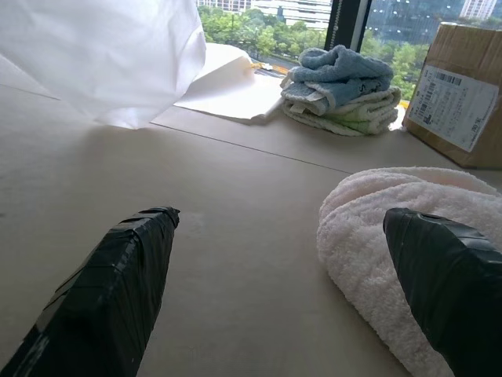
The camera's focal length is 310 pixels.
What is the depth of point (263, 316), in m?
0.162
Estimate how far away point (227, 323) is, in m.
0.157
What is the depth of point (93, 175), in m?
0.271
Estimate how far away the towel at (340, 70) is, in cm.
41.1
